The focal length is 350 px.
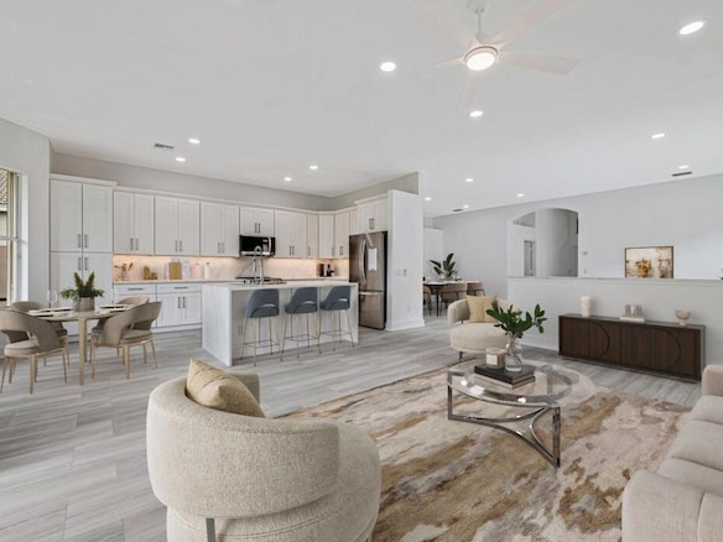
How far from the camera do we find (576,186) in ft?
27.5

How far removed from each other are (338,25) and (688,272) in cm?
934

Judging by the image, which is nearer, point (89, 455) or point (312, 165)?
point (89, 455)

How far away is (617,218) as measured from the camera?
8.83m

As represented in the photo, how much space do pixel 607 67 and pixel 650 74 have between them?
0.54m

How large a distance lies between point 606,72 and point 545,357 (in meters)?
3.47

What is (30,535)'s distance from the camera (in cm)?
169

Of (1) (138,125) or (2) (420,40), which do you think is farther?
(1) (138,125)

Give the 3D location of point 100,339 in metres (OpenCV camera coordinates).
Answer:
(-2.94, 0.77, 3.98)

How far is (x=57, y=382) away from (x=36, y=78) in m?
3.23

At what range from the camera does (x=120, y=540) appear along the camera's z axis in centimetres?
165

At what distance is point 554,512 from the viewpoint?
1766mm

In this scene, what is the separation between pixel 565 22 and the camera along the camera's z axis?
2.71 metres

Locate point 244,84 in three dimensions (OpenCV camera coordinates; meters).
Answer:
(-1.24, -1.97, 3.72)

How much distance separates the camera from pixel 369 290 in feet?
23.8

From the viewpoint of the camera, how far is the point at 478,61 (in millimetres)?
2554

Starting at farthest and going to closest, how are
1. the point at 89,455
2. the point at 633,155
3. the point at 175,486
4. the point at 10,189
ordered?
the point at 633,155 > the point at 10,189 > the point at 89,455 > the point at 175,486

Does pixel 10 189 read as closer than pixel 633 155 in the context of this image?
Yes

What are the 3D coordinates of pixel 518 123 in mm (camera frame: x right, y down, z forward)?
(2102, -1985, 4658)

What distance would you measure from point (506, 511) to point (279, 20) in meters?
3.60

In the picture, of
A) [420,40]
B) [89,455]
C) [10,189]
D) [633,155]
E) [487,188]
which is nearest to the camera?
[89,455]

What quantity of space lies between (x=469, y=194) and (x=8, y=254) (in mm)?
9260

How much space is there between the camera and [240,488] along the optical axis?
42.4 inches
